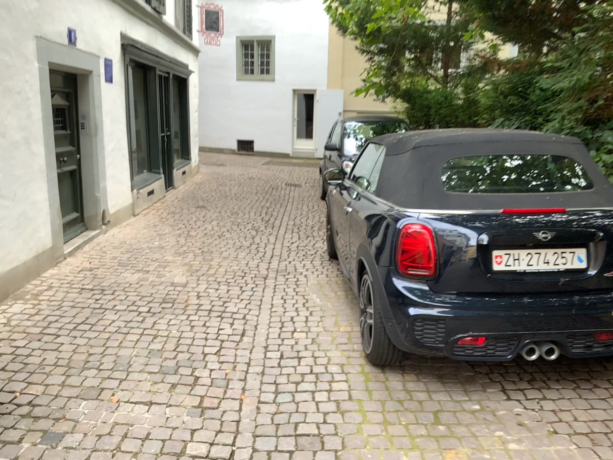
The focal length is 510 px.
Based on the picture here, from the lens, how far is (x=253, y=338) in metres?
3.48

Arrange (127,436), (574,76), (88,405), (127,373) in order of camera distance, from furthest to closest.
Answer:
(574,76), (127,373), (88,405), (127,436)

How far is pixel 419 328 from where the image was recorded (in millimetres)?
2715

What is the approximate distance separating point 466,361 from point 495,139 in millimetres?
1324

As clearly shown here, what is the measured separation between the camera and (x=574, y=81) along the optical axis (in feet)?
13.4

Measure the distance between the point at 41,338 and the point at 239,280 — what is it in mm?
1783

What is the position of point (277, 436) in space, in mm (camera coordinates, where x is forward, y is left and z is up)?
(2424, 112, -973)

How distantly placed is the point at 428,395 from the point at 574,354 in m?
0.84

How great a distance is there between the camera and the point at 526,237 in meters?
2.63

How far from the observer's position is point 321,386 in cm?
288

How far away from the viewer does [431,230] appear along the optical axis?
8.84 ft

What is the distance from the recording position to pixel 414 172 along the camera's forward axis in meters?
3.18

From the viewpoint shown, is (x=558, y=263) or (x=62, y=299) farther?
(x=62, y=299)

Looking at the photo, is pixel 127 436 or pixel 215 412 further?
pixel 215 412

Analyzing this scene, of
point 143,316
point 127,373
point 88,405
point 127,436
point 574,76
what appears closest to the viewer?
point 127,436

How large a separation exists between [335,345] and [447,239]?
3.77 ft

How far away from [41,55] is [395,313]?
13.2ft

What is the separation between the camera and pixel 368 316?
3.25 meters

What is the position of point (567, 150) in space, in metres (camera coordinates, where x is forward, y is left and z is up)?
(3.01, -1.56, 0.46)

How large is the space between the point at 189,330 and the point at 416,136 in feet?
6.49

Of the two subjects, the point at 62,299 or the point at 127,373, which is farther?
the point at 62,299

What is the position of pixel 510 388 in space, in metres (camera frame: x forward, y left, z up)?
(2.88, -1.17, -0.89)

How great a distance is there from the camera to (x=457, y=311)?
264cm
